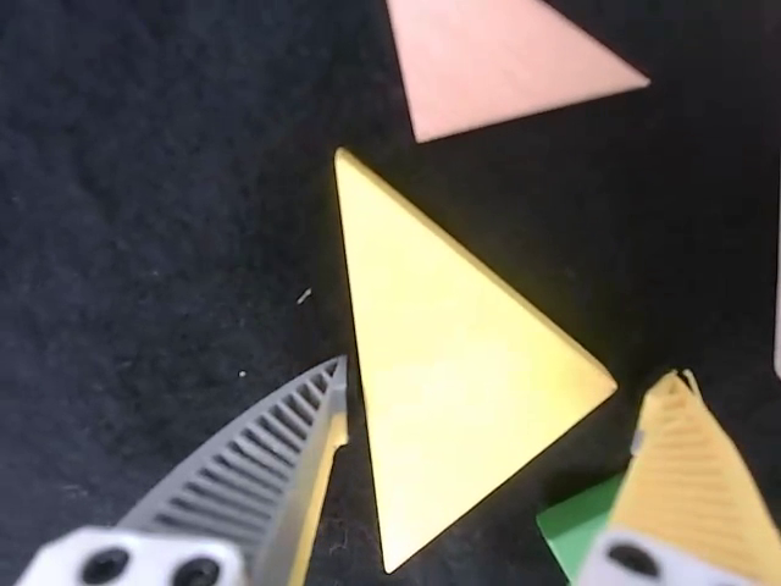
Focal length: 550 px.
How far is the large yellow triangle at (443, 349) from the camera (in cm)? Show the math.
Physical span ≈ 3.8 cm
Edge pixels: (359, 360), (566, 334)
Span in pixels = √((566 - 359)² + (360 - 334)²) = 209 px
Distance from the camera = focal length × physical span / span in pixels = 550 × 3.8 / 209 = 10.0 cm
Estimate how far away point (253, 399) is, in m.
0.110
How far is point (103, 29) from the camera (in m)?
0.080
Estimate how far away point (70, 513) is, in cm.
12.3
